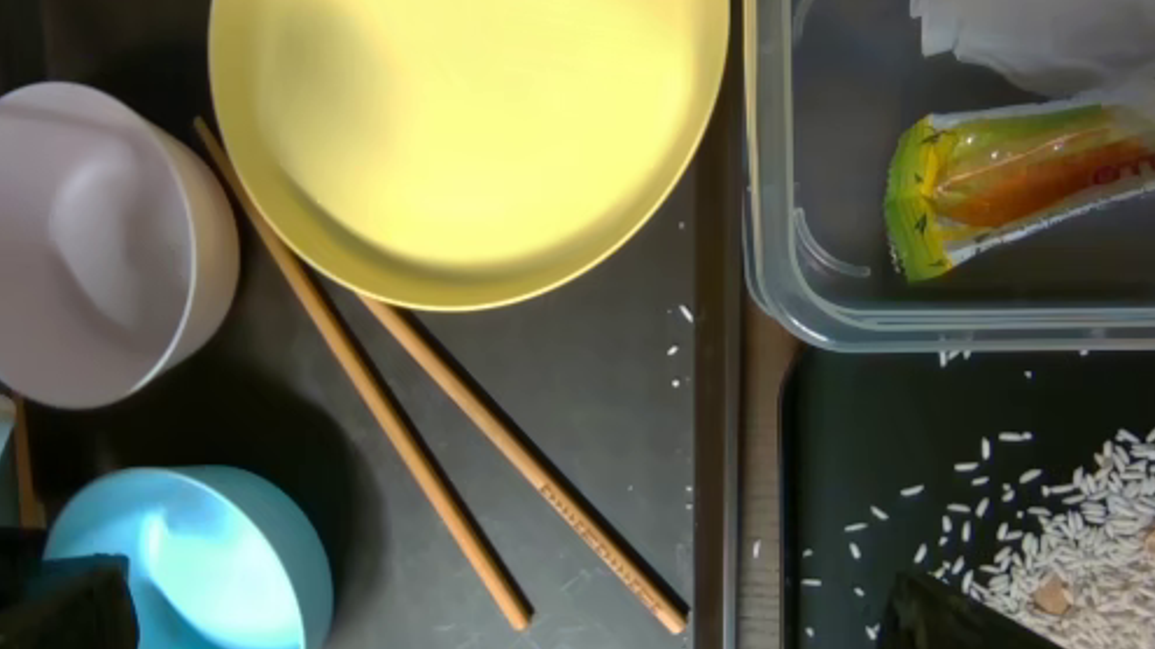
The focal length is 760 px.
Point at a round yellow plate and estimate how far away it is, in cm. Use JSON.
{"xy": [465, 82], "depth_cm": 27.4}
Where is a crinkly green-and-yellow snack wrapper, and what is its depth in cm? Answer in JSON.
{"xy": [1004, 171], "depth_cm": 21.8}
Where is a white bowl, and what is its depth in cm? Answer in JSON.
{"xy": [87, 241], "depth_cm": 32.7}
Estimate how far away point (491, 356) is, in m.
0.287
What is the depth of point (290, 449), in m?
0.315
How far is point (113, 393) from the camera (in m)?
0.288
